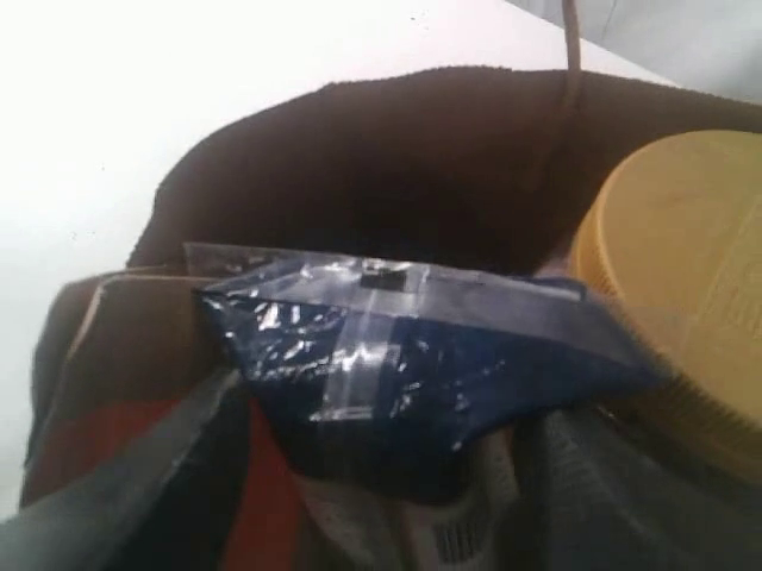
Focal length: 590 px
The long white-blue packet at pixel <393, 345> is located 2.4cm from the end effector's fingertips.
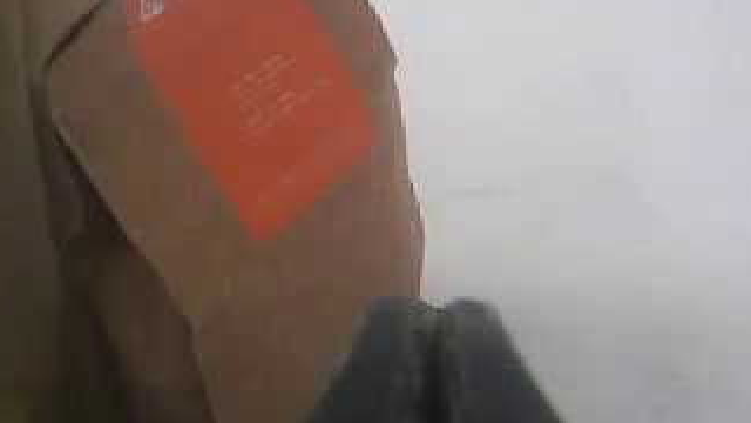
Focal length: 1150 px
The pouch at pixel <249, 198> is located 22.0cm from the end effector's fingertips.
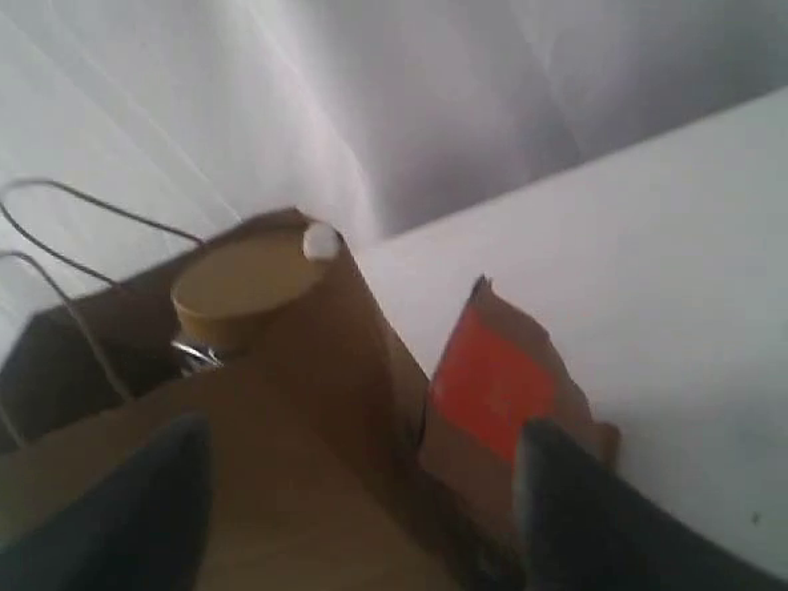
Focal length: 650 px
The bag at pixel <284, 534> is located 27.7cm from the end effector's fingertips.
